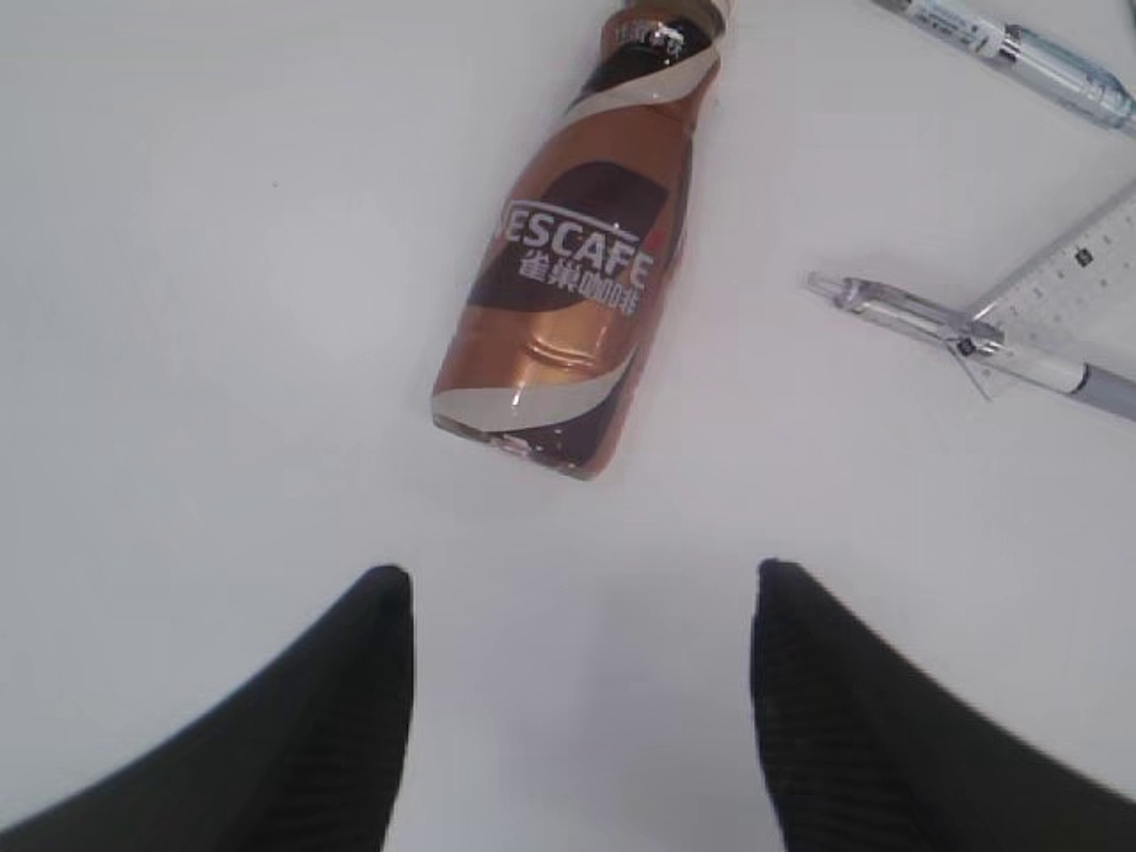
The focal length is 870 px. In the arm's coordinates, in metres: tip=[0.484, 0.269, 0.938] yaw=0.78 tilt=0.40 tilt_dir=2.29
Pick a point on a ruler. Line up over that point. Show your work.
Ruler: at (1051, 302)
Going straight down, the gripper lands at: (564, 506)
Gap right in the image ~ 0.160 m
Gap up in the image ~ 0.069 m
Image right, in the arm's axes = (cos(yaw), sin(yaw)) = (cos(0.78), sin(0.78)) = (0.711, 0.703)
Image up, in the arm's axes = (-sin(yaw), cos(yaw)) = (-0.703, 0.711)
Move = gap right * image right + gap up * image up = 0.160 * (0.711, 0.703) + 0.069 * (-0.703, 0.711) = (0.065, 0.162) m
Goal = tip + move = (0.484, 0.269) + (0.065, 0.162) = (0.549, 0.431) m
Distance to move = sqrt(0.065**2 + 0.162**2) = 0.175 m
Lined up before moving (within 0.02 m)? 0.175 >= 0.02, so no
